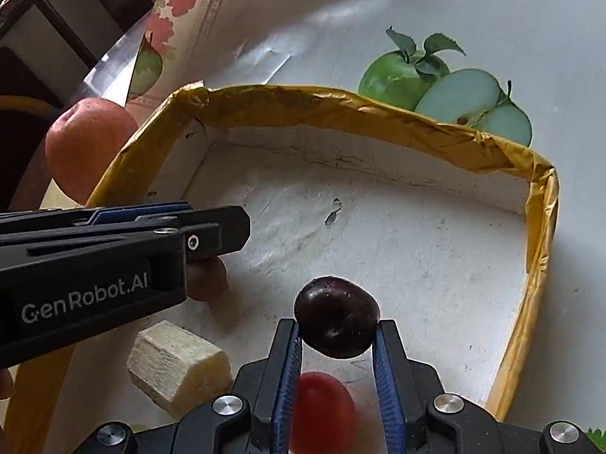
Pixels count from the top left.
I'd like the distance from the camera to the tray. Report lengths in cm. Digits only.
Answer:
11.5
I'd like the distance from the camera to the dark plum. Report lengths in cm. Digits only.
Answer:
11.6
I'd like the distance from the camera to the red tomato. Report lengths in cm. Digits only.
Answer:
11.5
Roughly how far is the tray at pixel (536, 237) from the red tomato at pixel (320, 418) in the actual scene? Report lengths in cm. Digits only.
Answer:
9.1
